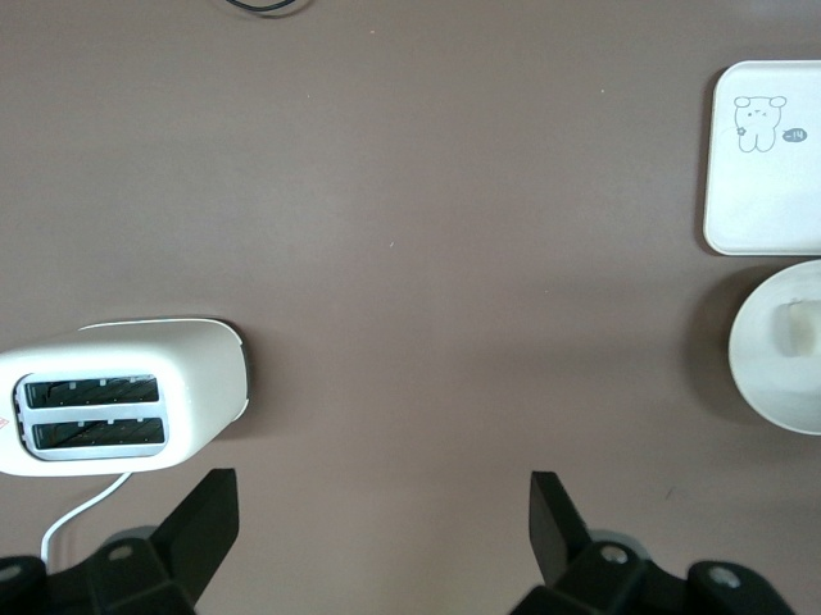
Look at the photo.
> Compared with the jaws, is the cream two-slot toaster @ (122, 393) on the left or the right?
left
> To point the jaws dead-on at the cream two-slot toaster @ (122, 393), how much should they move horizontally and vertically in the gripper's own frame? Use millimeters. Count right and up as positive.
[-284, -48]
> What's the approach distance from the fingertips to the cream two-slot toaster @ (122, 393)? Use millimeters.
328
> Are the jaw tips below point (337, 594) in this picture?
no
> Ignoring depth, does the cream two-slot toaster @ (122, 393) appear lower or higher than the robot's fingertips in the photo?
higher
